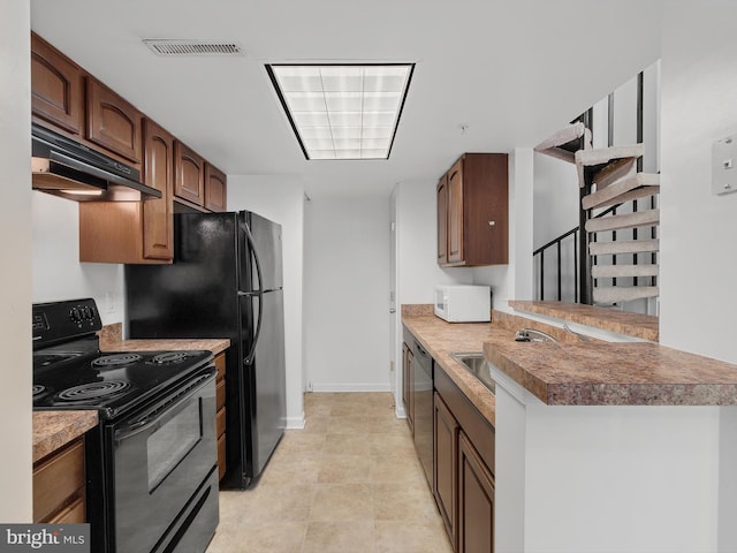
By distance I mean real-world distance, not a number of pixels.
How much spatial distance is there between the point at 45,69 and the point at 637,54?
2246mm

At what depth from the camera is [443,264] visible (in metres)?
3.60

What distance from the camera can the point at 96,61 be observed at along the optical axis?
1645 mm

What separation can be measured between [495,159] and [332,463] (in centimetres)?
248

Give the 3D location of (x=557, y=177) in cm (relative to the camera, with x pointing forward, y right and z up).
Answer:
(397, 185, 96)

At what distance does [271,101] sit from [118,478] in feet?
5.64

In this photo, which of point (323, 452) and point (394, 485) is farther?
point (323, 452)

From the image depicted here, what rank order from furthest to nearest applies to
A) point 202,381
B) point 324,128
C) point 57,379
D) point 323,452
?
point 323,452 → point 324,128 → point 202,381 → point 57,379

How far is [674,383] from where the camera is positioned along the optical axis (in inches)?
26.9

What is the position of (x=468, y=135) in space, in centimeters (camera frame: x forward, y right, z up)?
(255, 62, 88)

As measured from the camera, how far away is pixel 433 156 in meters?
2.98

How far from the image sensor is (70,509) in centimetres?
120

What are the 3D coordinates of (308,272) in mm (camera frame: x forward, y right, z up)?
(4566, -677, 45)

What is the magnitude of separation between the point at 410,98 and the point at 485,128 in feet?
2.14

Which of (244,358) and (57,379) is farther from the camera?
(244,358)

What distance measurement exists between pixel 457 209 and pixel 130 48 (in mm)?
2202

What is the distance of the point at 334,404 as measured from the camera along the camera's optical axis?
417cm

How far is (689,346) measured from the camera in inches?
38.3

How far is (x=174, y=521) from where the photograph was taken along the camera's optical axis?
1.65 metres

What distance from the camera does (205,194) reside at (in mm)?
3076

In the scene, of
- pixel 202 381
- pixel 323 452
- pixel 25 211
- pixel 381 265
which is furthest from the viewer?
pixel 381 265

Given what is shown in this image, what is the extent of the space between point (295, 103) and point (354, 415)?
2828 mm

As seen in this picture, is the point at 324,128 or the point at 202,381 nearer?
the point at 202,381
